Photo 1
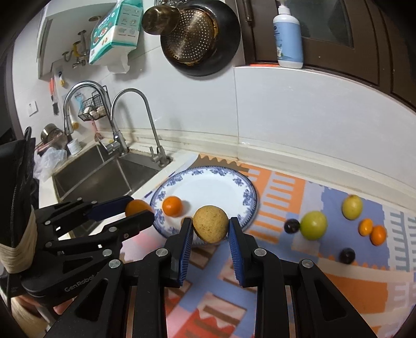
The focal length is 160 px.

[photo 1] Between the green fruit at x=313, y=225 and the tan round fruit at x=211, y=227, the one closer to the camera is the tan round fruit.
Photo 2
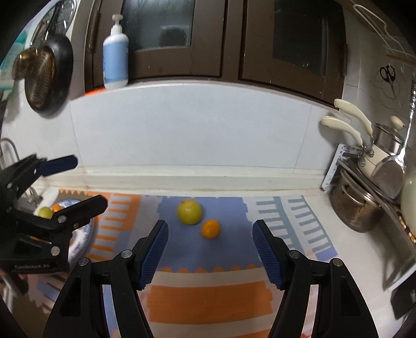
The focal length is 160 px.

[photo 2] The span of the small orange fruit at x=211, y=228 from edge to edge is 0.033 m.
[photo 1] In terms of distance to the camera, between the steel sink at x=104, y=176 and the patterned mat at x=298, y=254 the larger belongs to the steel sink.
